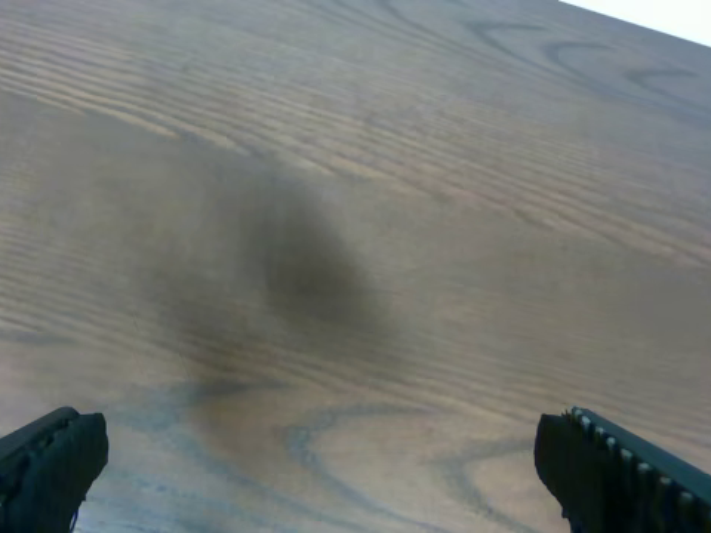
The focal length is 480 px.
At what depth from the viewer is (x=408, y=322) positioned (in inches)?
14.67

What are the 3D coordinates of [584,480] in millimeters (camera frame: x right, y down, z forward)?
(38, 36, 82)

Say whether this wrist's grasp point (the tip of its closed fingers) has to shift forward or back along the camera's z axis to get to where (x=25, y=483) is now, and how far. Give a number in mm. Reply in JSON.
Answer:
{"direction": "back", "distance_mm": 27}

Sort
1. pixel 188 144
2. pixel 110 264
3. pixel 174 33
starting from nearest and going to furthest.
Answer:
1. pixel 110 264
2. pixel 188 144
3. pixel 174 33

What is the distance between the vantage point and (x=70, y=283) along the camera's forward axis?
31.9cm

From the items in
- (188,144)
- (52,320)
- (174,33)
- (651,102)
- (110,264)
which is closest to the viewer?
(52,320)

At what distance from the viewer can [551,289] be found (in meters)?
0.420

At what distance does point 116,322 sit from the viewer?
316 mm

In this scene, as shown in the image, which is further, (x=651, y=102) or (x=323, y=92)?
(x=651, y=102)

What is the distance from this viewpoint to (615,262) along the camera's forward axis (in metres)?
0.451

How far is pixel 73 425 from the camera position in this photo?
0.261 feet

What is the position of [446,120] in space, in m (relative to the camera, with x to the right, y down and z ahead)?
(0.088, -0.142, 0.473)

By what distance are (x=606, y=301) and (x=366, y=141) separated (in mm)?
252

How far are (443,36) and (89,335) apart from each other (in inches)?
17.95

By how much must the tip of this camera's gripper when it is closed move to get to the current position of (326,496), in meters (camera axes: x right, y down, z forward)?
(-0.012, 0.113, 0.211)

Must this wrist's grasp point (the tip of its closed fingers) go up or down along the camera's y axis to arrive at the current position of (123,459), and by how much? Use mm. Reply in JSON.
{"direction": "down", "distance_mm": 84}

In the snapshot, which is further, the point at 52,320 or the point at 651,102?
the point at 651,102

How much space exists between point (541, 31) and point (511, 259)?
12.52 inches

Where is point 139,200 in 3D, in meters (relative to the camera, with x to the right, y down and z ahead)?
(-0.164, -0.050, 0.357)

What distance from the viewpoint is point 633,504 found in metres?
0.071

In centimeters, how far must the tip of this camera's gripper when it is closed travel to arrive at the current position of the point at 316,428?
24.0

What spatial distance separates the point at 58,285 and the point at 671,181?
1.900 feet

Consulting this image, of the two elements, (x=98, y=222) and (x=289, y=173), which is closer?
(x=98, y=222)

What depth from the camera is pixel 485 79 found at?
512 mm

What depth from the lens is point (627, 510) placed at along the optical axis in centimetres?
7.3

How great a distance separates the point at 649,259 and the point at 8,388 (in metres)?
0.528

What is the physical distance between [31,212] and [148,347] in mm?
134
